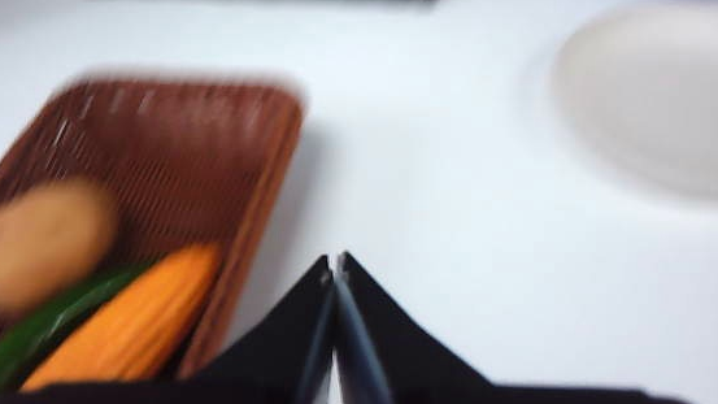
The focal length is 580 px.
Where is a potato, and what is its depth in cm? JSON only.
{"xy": [42, 242], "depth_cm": 33.2}
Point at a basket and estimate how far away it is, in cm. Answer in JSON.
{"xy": [191, 157], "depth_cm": 45.1}
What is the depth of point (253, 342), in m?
0.089
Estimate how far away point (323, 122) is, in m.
0.483
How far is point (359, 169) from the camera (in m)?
0.441
